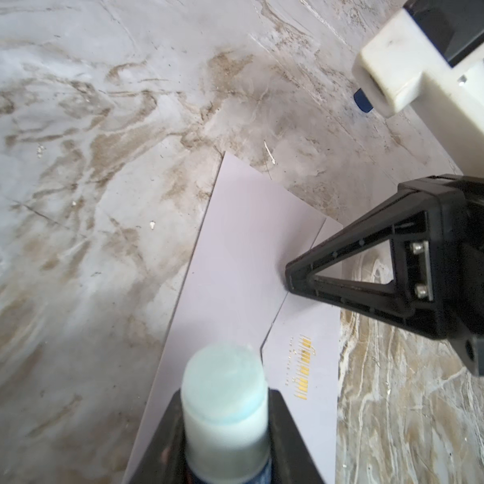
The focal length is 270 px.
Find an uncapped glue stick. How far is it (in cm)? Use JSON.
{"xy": [223, 378], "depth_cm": 7.1}
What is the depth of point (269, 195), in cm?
19.1
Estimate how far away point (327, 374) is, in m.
0.167
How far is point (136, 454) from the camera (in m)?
0.109
